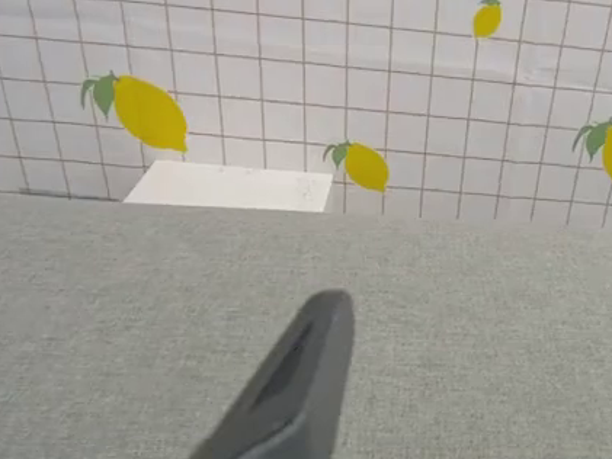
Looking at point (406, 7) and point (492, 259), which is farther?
point (406, 7)

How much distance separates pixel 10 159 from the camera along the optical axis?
37.14 inches

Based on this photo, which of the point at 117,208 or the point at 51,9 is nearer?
the point at 117,208

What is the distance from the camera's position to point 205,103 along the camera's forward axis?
34.20 inches

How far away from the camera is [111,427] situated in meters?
0.254

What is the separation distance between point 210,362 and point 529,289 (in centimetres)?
14.3

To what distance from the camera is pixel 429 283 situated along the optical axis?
324 mm

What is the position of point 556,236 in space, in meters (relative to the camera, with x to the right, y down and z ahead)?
(0.129, 0.003, 0.361)

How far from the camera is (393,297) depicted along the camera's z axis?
12.37 inches

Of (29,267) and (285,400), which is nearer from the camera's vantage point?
(285,400)

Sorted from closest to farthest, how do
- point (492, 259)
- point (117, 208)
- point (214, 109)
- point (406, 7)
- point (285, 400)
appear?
point (285, 400)
point (492, 259)
point (117, 208)
point (406, 7)
point (214, 109)

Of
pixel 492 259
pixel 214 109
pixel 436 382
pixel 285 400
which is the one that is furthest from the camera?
pixel 214 109

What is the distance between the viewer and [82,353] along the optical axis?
0.951 ft

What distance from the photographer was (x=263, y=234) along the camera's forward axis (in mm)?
368

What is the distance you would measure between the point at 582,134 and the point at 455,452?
2.175 ft

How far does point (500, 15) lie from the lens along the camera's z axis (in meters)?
0.761

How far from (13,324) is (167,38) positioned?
0.585 meters

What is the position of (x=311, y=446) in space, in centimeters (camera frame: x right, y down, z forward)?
(0.1, 2.7, 9.1)

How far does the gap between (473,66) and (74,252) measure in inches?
21.98

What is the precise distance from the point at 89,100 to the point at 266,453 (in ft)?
2.806

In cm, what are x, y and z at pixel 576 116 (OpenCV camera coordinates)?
(31.0, -13.4, 80.2)

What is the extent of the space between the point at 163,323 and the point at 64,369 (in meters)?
0.040

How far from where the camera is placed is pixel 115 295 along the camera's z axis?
1.062ft
